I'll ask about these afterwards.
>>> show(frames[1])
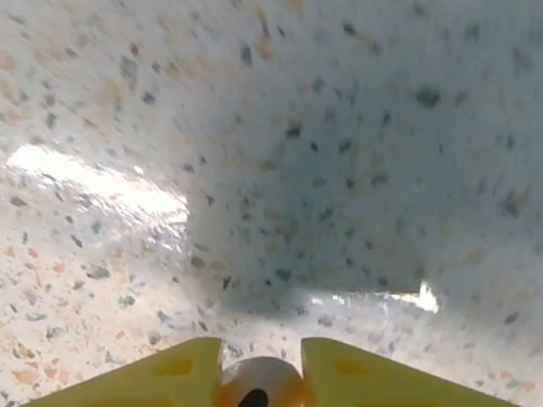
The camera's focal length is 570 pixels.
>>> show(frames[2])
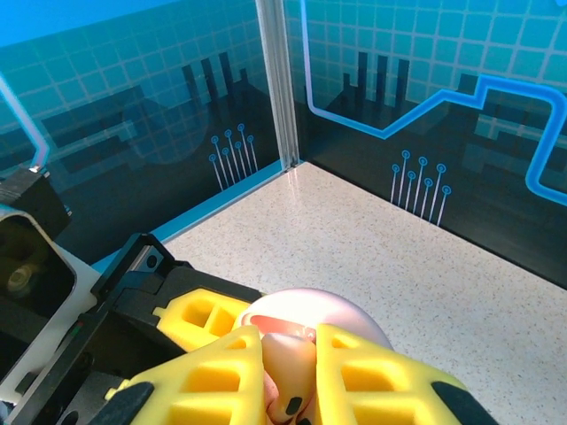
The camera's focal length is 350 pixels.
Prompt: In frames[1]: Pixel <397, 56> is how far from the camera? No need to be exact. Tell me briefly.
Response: About 9cm.

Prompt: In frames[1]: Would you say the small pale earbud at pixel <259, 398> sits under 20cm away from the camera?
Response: yes

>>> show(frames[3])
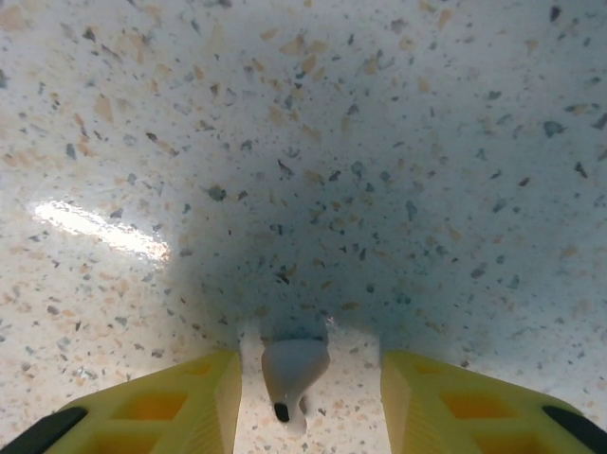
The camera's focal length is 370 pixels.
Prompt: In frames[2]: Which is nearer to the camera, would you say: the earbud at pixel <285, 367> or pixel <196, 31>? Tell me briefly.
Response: the earbud at pixel <285, 367>

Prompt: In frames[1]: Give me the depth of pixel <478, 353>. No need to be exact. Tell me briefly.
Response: 11cm.

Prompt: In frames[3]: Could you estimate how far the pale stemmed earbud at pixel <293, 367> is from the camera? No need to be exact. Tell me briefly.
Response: Estimated at 9cm.

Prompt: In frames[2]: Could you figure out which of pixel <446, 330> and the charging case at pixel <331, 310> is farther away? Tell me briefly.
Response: Pixel <446, 330> lies farther out.

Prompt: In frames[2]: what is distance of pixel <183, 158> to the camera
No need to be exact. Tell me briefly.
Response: About 76cm.

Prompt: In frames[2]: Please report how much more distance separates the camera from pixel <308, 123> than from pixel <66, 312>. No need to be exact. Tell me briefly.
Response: Depth difference is 71cm.

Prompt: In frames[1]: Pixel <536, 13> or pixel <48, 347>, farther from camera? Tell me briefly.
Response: Pixel <48, 347> sits farther back.

